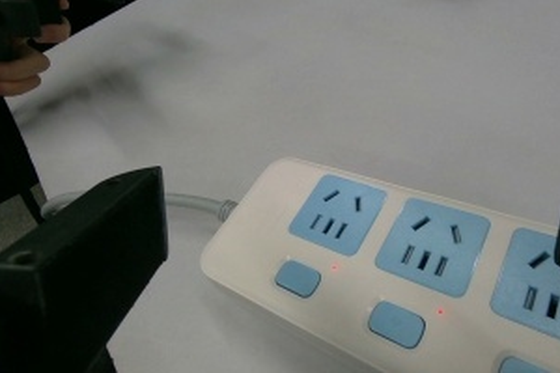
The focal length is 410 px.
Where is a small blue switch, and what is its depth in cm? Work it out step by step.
Position in the image: (297, 278)
Opposite edges: (291, 291), (305, 264)
Size in the image = sqrt((305 - 291)**2 + (291 - 264)**2) = 30 px
Actual size ~ 1.1 cm
Depth = focal length * actual size / size in the image = 410 * 1.1 / 30 = 15.0 cm
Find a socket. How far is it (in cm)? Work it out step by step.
Position in the image: (430, 250)
Opposite edges: (392, 229), (476, 260)
Size in the image = sqrt((476 - 392)**2 + (260 - 229)**2) = 90 px
Actual size ~ 3.2 cm
Depth = focal length * actual size / size in the image = 410 * 3.2 / 90 = 14.6 cm
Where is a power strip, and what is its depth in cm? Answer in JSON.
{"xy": [417, 276], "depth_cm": 14.4}
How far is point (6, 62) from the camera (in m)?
0.338
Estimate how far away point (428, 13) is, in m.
0.313
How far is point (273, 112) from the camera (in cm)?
28.6
